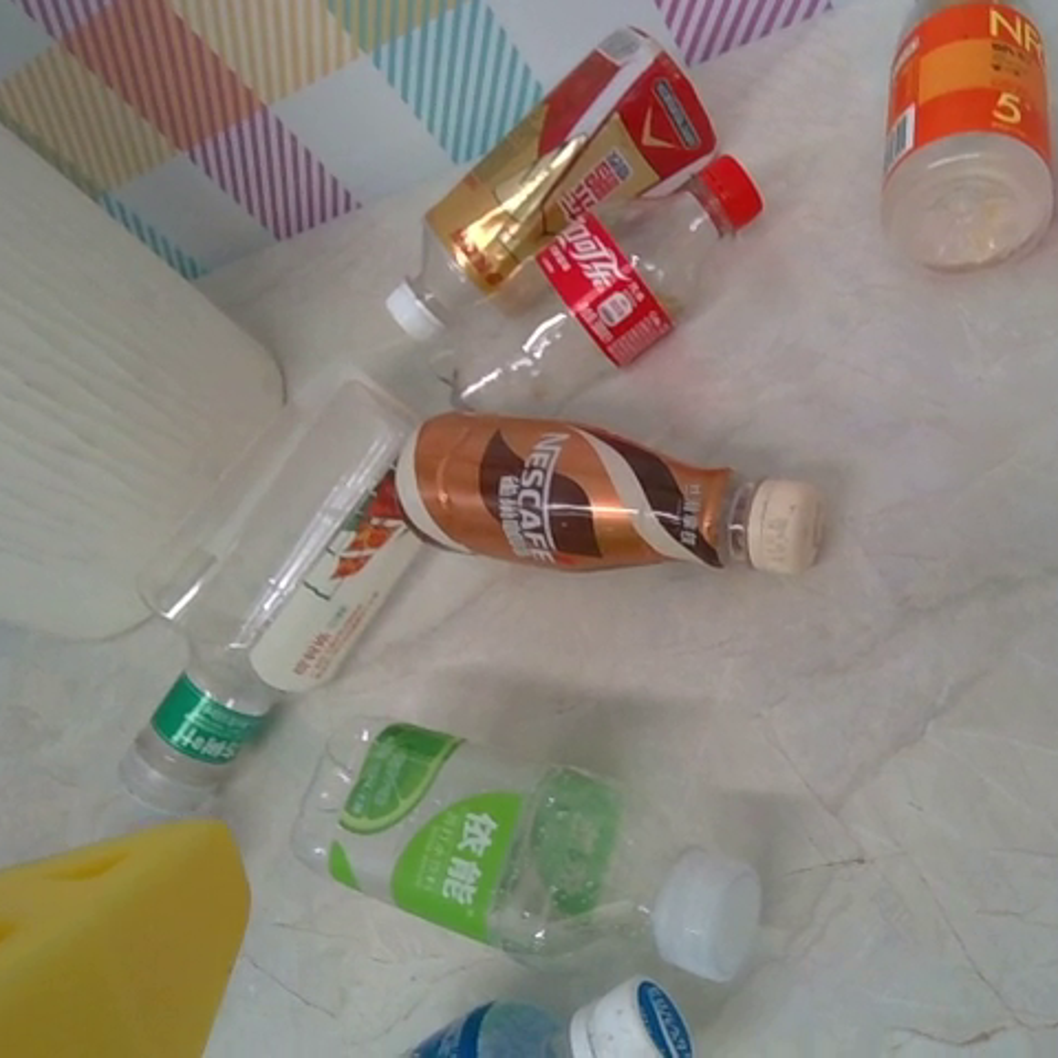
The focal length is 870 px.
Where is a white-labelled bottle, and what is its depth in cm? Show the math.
Pixel: (538, 860)
Endpoints: (503, 948), (563, 768)
Span in pixels = √((563 − 503)² + (948 − 768)²) = 190 px
True span ≈ 5.2 cm
Distance = focal length × true span / span in pixels = 870 × 5.2 / 190 = 23.8 cm
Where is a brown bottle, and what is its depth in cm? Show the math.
Pixel: (499, 486)
Endpoints: (598, 567), (618, 436)
Span in pixels = √((618 − 598)² + (567 − 436)²) = 133 px
True span ≈ 4.9 cm
Distance = focal length × true span / span in pixels = 870 × 4.9 / 133 = 32.1 cm
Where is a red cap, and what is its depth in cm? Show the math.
Pixel: (724, 177)
Endpoints: (712, 160), (752, 218)
Span in pixels = √((752 − 712)² + (218 − 160)²) = 70 px
True span ≈ 2.9 cm
Distance = focal length × true span / span in pixels = 870 × 2.9 / 70 = 36.0 cm
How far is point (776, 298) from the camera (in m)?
0.378
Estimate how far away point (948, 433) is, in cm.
30.9
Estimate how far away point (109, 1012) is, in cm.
7.3
